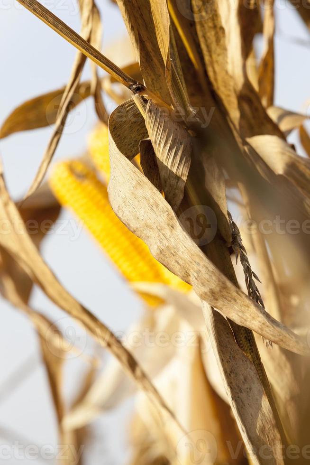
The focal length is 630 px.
1. For this image, determine the depth of the ripe yellow corn @ (109, 226).
536 millimeters
